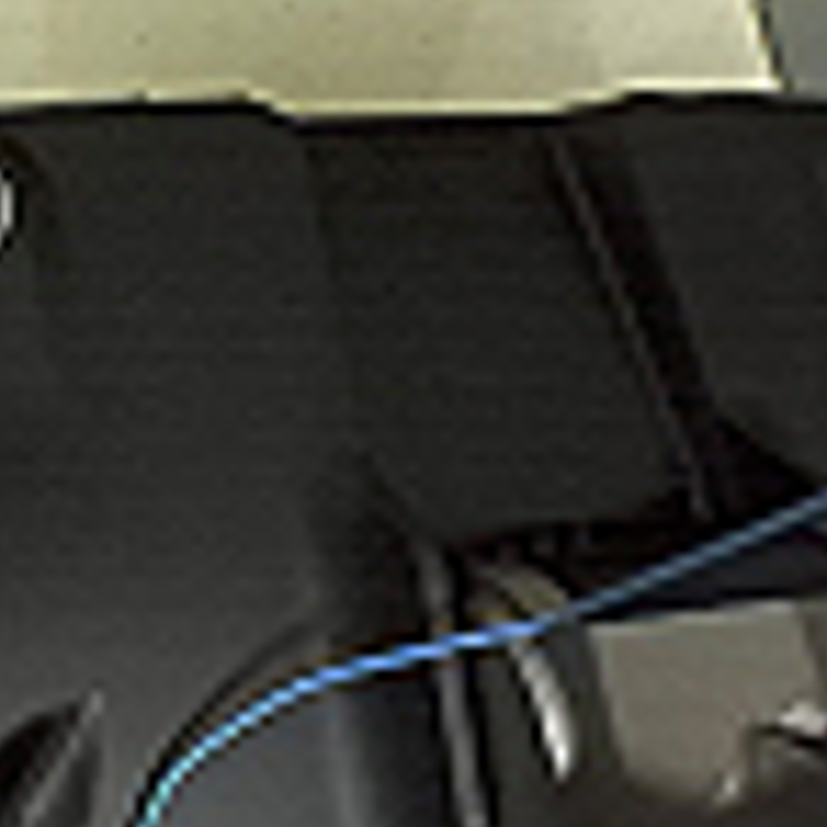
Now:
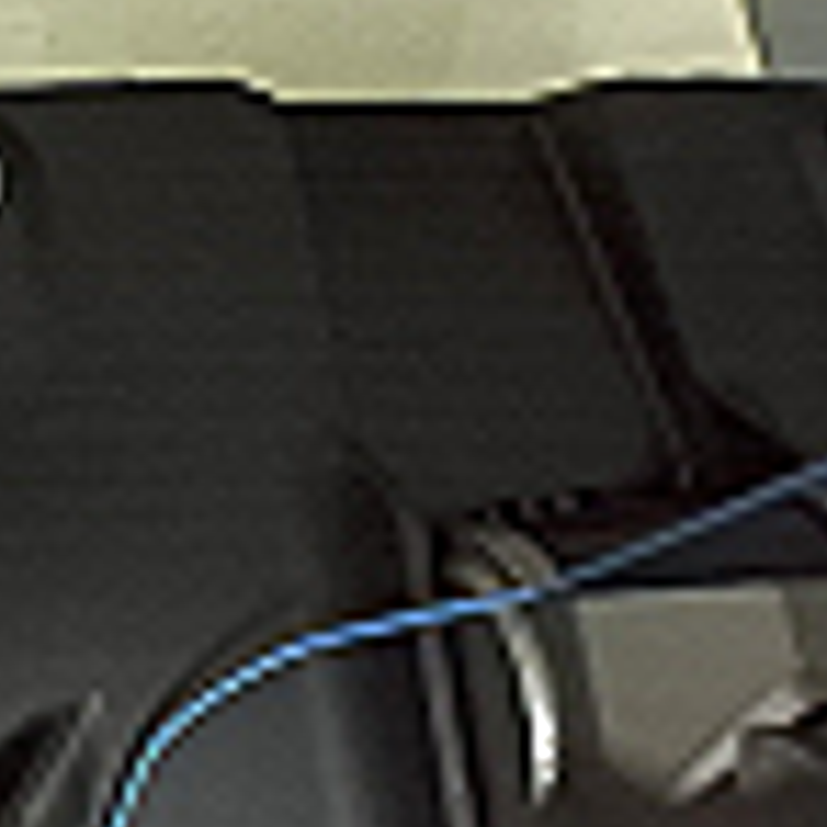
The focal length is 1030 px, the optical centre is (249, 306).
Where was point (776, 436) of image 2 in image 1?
[786, 458]
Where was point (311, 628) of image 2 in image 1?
[323, 663]
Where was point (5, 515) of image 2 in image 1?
[16, 549]
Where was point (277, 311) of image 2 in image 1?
[291, 339]
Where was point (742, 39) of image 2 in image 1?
[753, 43]
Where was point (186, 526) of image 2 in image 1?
[200, 561]
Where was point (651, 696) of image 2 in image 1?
[676, 755]
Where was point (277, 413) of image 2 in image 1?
[291, 444]
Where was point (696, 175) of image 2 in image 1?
[714, 196]
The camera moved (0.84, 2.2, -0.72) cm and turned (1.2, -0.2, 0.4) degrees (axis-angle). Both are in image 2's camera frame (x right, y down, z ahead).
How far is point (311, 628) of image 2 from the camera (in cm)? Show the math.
Match in image 1: (323, 663)
Lens distortion: small
With the camera's turn undone = (323, 663) rotated by (-1.2, 0.2, -0.4) degrees = (330, 687)
Parallax in y = 687 - 628 = 59 px
Pixels from centre = 687 - 306 = 381 px
Depth = (focal length * move down - pixels from centre * move ahead) / parallax = (1030 * 2.2 - 381 * (-0.72)) / 59 = (2266 - (-274.32)) / 59 = 2540.32 / 59 = 43.1 cm
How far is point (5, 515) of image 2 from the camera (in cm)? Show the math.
Match in image 1: (16, 549)
Lens distortion: small
With the camera's turn undone = (16, 549) rotated by (-1.2, 0.2, -0.4) degrees = (20, 573)
Parallax in y = 573 - 515 = 58 px
Pixels from centre = 573 - 306 = 267 px
Depth = (focal length * move down - pixels from centre * move ahead) / parallax = (1030 * 2.2 - 267 * (-0.72)) / 58 = (2266 - (-192.24)) / 58 = 2458.24 / 58 = 42.4 cm
